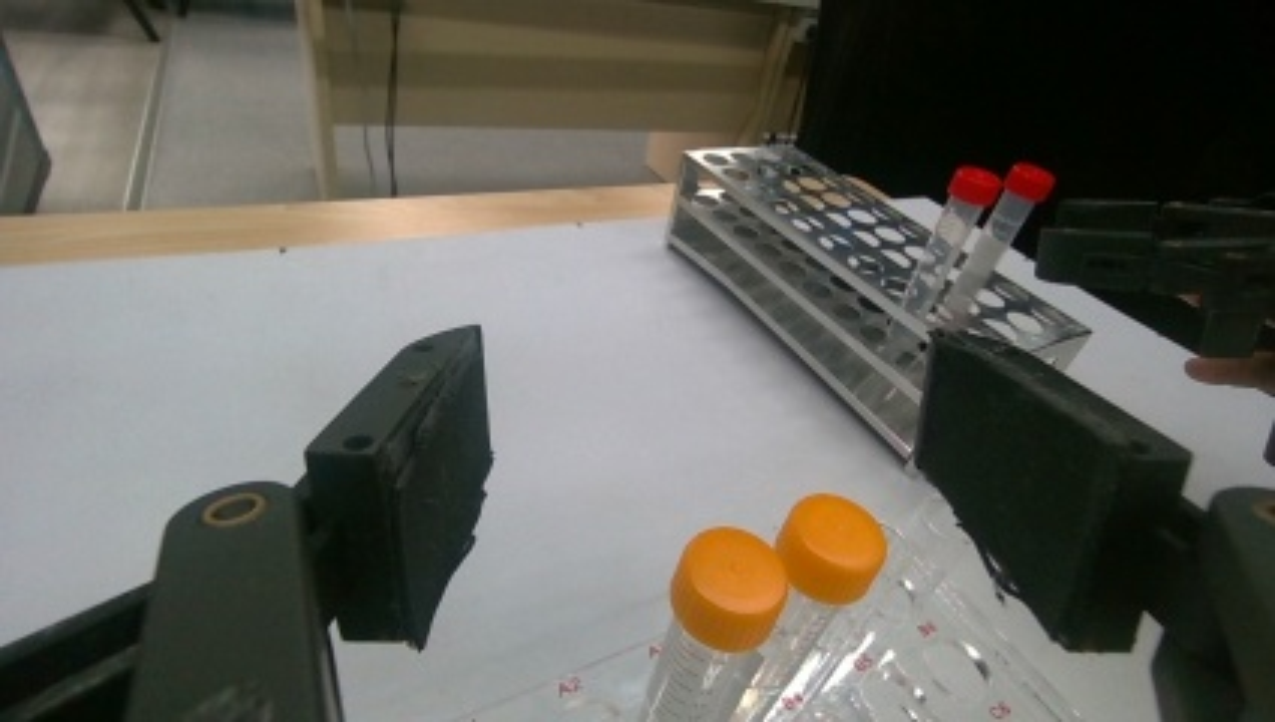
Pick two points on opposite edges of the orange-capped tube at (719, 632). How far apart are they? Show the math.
Real size ≈ 1.7 cm
Edges: (674, 621), (762, 643)
Size in the image = √((762 − 674)² + (643 − 621)²) = 91 px
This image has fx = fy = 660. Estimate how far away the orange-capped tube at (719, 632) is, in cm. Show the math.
Depth = focal length × real size ÷ size in the image = 660 × 1.7 ÷ 91 = 12.3 cm
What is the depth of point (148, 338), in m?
0.313
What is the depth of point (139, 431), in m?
0.269
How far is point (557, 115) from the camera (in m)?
1.640
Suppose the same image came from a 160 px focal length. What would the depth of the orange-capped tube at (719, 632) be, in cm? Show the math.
Depth = focal length × real size ÷ size in the image = 160 × 1.7 ÷ 91 = 3.0 cm
